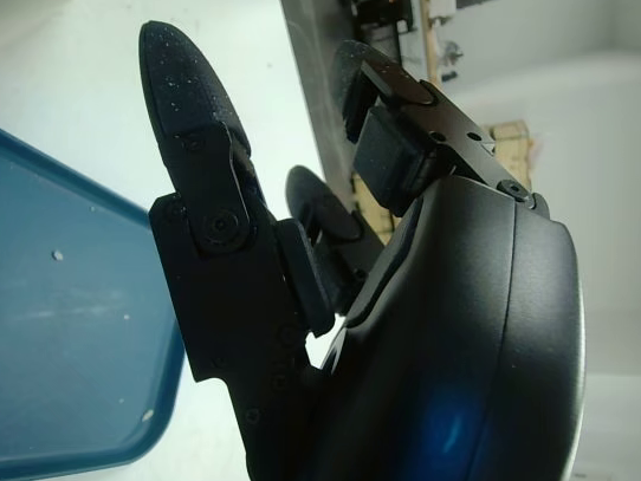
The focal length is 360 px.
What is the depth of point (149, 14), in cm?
27.6
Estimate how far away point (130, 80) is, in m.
0.259
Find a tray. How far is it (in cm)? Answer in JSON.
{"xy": [46, 336], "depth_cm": 19.8}
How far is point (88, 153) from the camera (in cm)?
22.5
